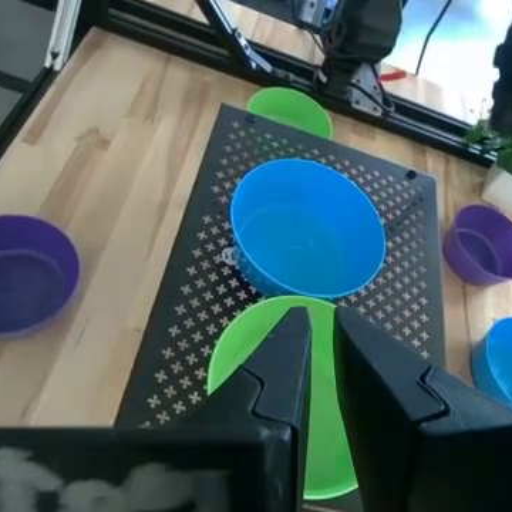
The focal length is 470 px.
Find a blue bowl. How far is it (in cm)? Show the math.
Location: (305, 215)
Edge pixels: (233, 229), (383, 229)
Span in the image = 383 - 233 = 150 px
Physical span ~ 11.3 cm
Depth = focal length * physical span / span in the image = 470 * 11.3 / 150 = 35.4 cm
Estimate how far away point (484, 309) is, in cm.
61.3
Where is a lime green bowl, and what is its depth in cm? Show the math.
Location: (279, 104)
Edge pixels: (255, 95), (330, 121)
Span in the image = sqrt((330 - 255)**2 + (121 - 95)**2) = 79 px
Physical span ~ 11.0 cm
Depth = focal length * physical span / span in the image = 470 * 11.0 / 79 = 65.4 cm
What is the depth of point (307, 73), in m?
0.745
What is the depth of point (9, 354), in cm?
40.8
